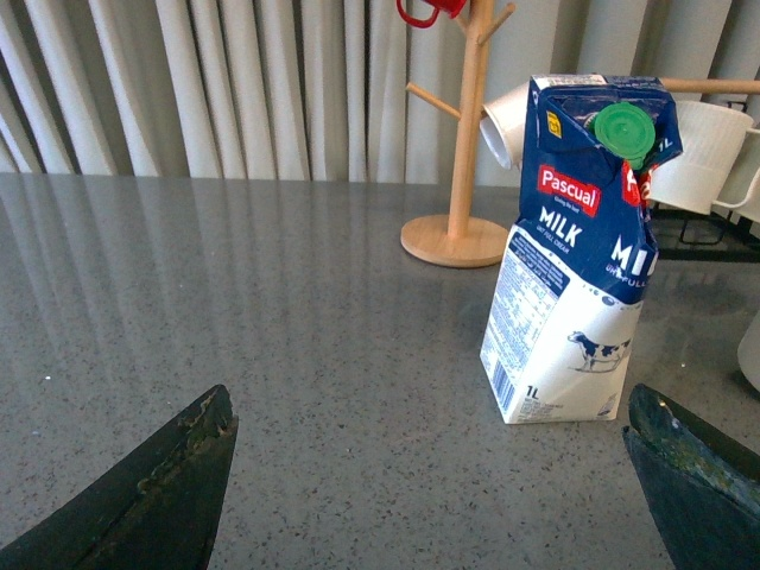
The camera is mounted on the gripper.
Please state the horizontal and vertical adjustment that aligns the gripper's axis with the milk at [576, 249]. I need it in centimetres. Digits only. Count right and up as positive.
[9.7, -3.8]
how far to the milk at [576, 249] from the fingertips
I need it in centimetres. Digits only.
18.6
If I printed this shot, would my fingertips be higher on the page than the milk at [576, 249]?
no
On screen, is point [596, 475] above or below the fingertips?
below
